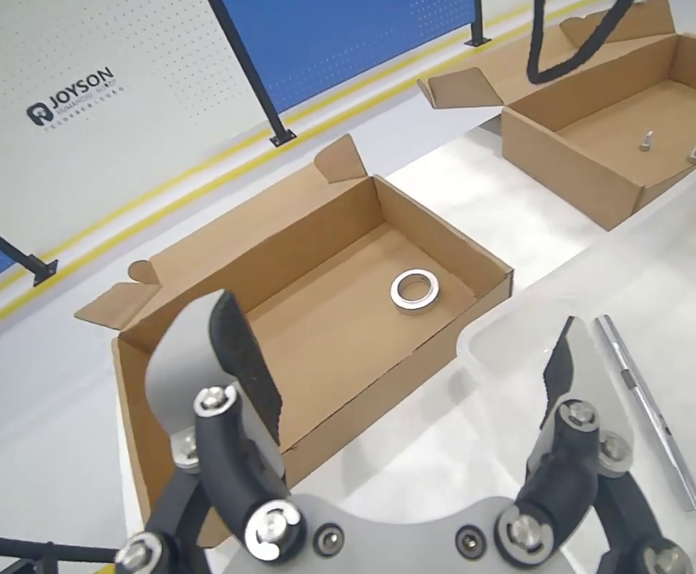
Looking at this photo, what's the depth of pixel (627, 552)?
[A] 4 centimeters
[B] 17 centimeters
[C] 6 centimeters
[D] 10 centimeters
C
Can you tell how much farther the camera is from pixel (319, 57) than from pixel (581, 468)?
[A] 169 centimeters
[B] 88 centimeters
A
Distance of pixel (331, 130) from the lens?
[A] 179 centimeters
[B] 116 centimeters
A
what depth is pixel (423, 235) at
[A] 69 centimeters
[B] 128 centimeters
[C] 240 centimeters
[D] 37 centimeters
D
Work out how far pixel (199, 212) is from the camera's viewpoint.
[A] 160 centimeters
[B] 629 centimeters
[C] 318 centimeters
A
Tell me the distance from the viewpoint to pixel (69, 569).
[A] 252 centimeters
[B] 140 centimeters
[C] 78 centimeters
C
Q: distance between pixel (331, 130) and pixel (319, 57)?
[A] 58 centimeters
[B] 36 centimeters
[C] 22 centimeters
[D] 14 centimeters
B
